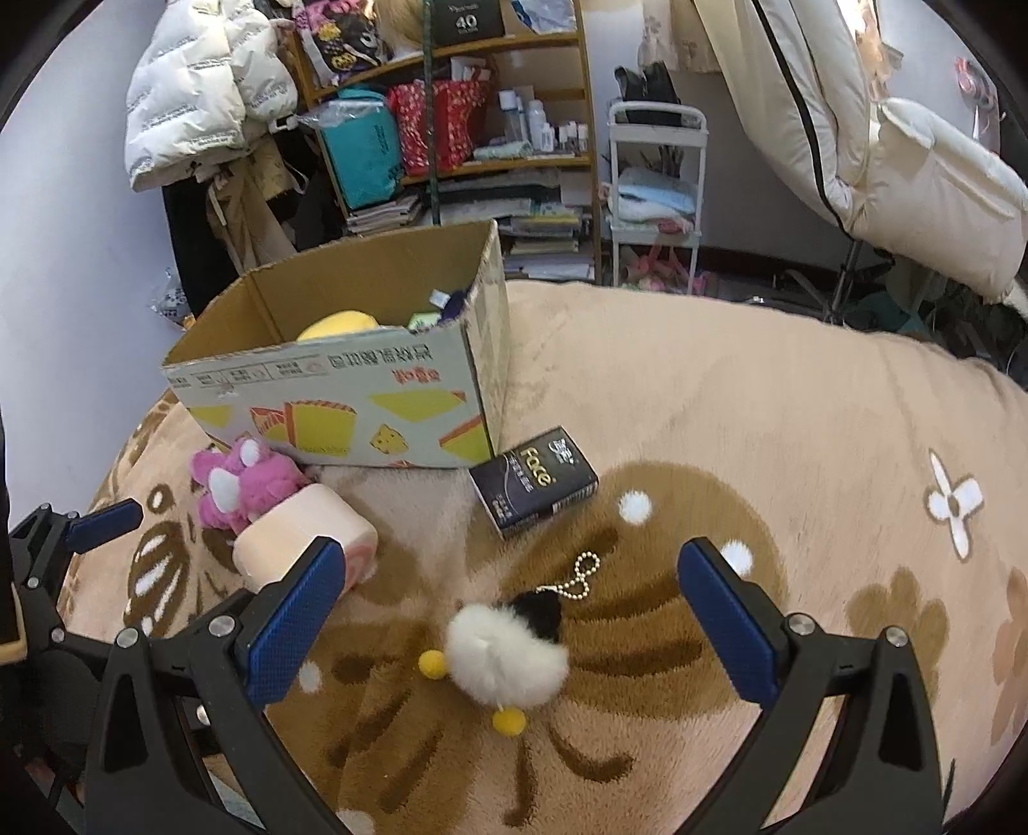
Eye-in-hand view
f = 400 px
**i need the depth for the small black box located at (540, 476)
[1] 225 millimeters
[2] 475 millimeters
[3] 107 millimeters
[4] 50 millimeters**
[1]

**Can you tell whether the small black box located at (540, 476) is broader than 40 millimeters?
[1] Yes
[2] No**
[1]

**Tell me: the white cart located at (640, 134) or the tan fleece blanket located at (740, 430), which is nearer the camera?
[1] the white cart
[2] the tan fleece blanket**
[2]

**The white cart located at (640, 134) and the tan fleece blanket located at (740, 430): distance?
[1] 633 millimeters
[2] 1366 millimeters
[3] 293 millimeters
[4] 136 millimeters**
[1]

